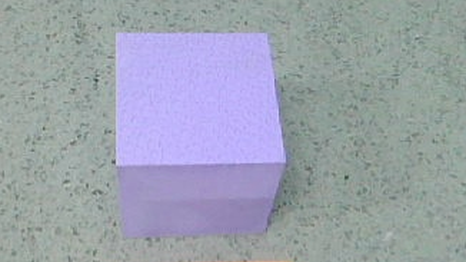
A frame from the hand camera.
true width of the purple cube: 5.9 centimeters
